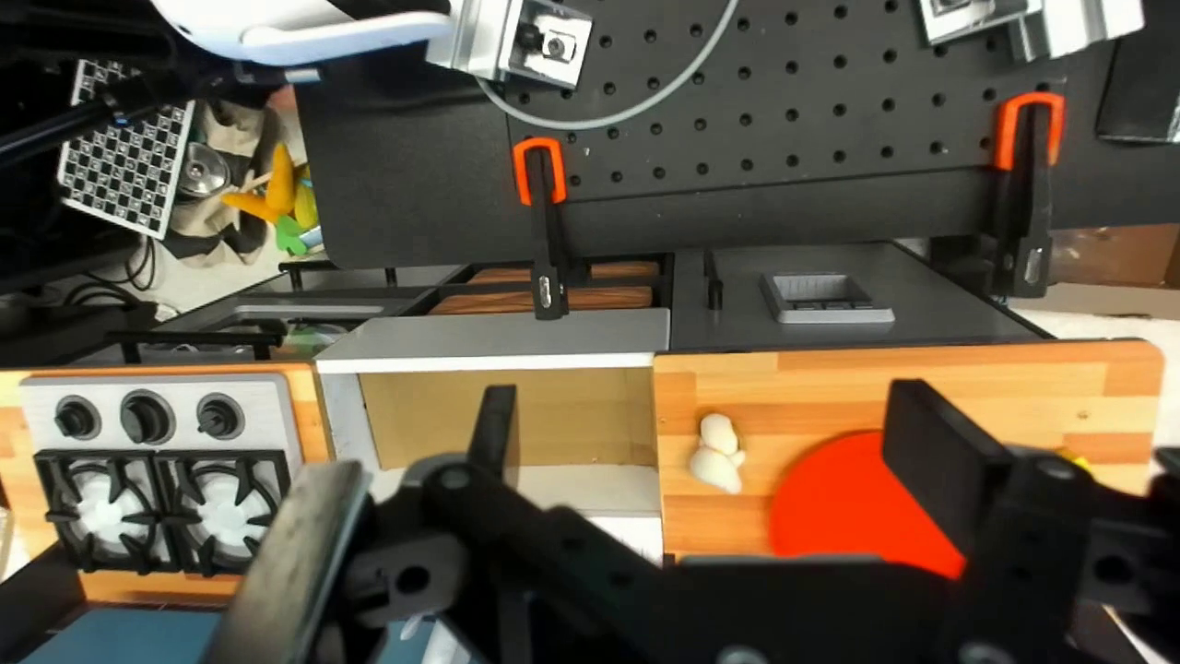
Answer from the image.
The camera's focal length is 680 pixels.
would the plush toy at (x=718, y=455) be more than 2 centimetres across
yes

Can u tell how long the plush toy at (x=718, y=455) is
6.4 centimetres

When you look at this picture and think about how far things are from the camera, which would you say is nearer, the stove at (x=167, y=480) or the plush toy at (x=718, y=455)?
the plush toy

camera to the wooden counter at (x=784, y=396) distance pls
58.7 centimetres

